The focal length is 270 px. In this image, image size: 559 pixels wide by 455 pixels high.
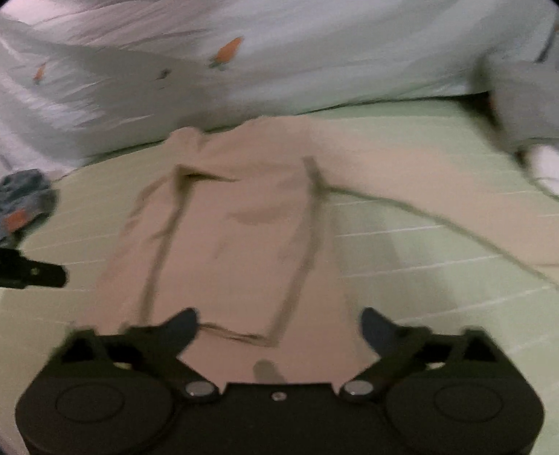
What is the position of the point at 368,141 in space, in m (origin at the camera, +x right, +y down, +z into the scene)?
(0.132, -0.129, 0.373)

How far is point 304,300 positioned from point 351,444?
173mm

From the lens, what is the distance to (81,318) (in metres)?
0.23

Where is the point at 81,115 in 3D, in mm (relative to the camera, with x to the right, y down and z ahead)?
(-429, -252, 429)

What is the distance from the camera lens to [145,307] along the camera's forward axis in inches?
8.72

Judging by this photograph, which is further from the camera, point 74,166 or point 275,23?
point 74,166

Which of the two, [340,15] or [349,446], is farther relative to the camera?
[340,15]

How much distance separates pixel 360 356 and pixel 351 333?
0.02 m

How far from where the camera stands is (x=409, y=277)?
8.13 inches

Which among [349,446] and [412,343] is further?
[412,343]

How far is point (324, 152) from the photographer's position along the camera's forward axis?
14.16 inches

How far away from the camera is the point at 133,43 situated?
327 millimetres

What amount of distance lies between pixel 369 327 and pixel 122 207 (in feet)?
1.27

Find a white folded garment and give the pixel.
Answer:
[548,168]

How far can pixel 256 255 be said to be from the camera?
24.6 cm

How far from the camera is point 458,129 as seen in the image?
0.38 m

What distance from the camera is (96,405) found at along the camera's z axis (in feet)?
0.13

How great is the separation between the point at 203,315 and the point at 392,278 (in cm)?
16.1
